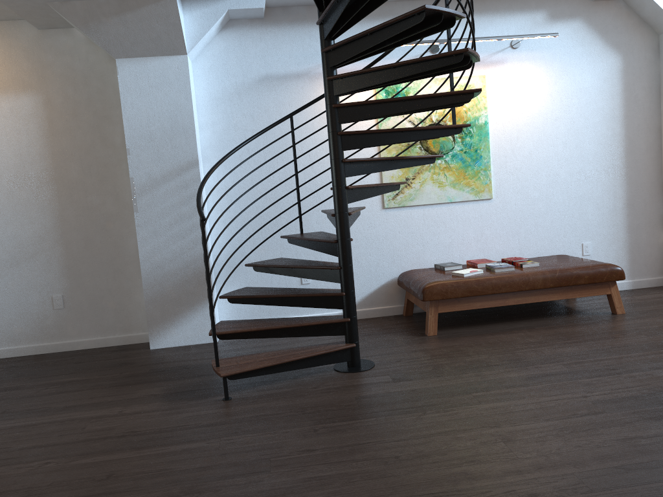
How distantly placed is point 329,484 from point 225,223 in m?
3.31

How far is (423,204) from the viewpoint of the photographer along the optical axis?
5.61 m

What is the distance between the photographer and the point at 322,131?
544 centimetres

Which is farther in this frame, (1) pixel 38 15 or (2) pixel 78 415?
(1) pixel 38 15

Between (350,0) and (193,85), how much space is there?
227 cm

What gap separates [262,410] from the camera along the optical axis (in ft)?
11.3

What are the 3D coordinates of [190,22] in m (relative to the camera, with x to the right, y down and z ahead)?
(-1.21, -1.94, 4.93)

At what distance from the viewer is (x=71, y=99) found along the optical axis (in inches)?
203

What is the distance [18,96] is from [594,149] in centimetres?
547

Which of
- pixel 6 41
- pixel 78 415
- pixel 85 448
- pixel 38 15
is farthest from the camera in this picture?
pixel 6 41

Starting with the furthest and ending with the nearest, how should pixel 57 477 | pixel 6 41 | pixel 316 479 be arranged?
pixel 6 41 > pixel 57 477 > pixel 316 479

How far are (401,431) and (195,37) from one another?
372 centimetres

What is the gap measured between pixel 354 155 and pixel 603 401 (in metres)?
3.17

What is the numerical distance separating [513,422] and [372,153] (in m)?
3.16

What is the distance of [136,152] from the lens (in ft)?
16.3

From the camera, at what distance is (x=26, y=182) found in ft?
17.0

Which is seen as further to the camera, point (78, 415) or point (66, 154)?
point (66, 154)

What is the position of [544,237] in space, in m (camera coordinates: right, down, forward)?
(2.15, -0.11, 5.79)

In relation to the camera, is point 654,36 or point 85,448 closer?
point 85,448

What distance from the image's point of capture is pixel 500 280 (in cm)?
483

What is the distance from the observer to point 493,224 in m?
5.72

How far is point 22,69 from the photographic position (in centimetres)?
508

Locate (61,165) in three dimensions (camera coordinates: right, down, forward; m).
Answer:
(-2.45, -0.75, 5.19)
